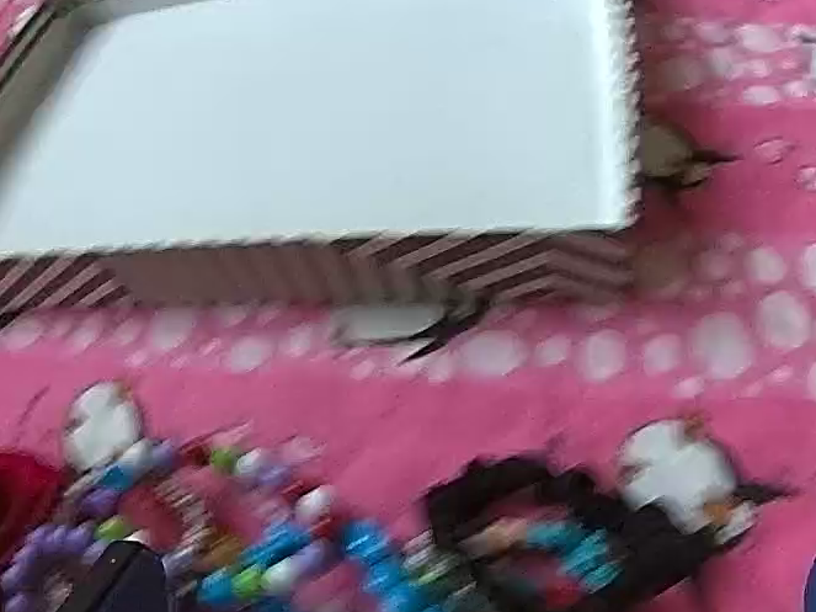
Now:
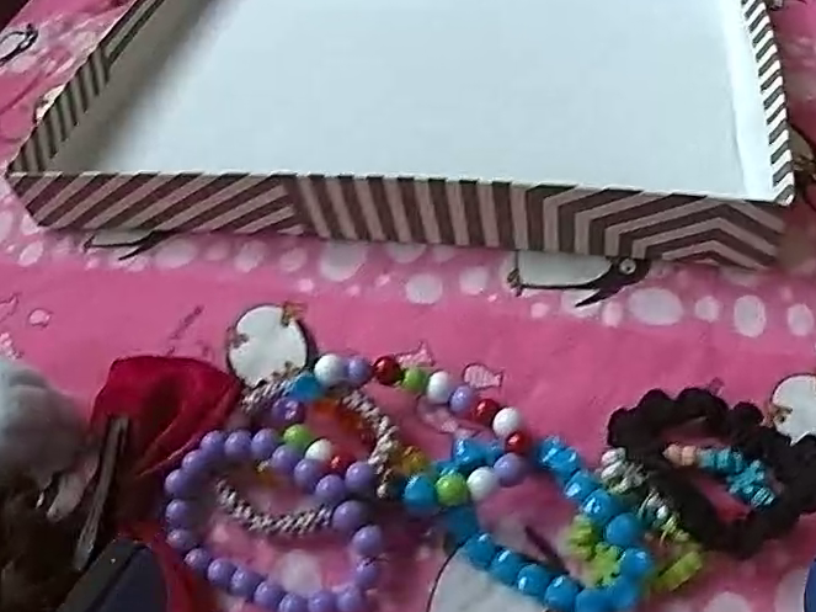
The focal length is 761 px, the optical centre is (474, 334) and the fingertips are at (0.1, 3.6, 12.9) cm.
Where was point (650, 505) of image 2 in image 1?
[463, 594]
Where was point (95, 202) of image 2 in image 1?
out of view
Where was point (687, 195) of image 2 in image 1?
[503, 231]
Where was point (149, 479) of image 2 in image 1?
out of view
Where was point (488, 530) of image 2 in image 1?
out of view
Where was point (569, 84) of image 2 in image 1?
[415, 104]
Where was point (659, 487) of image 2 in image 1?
[474, 573]
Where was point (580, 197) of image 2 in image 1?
[387, 245]
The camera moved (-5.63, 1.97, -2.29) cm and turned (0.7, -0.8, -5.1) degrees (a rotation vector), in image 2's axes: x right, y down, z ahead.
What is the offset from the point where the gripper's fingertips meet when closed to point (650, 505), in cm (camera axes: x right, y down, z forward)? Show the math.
Same point in image 1: (463, 594)
Lens distortion: small
Without the rotation = (463, 594) rotated by (-0.7, 0.8, 5.1) degrees = (450, 603)
Parallax in x = 450 - 650 = -200 px
Pixels from centre = 450 - 474 = -24 px
Depth = (focal length × move right - pixels from centre × move ahead) / parallax = (761 × (-5.63) - (-24) × (-2.29)) / (-200) = (-4284.43 - 54.96) / (-200) = -4339.39 / (-200) = 21.7 cm
Right of the camera ≈ 5.2 cm
Down from the camera ≈ 5.0 cm
From the fingertips = (right, down, depth) - fingertips = (5.2, 5.0, 21.7) - (0.1, 3.6, 12.9) = (5.1, 1.4, 8.8) cm
Would closing now pinch that exact spot? no
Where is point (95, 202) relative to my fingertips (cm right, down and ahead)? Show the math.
Same point in image 1: out of view, so can't triangulate
Depth by eye ≈ 29.5 cm
Right of the camera ≈ -16.3 cm
Down from the camera ≈ -5.7 cm
From the fingertips = (right, down, depth) - fingertips = (-16.3, -5.7, 29.5) - (0.1, 3.6, 12.9) = (-16.4, -9.3, 16.6) cm
Would closing now pinch that exact spot? no
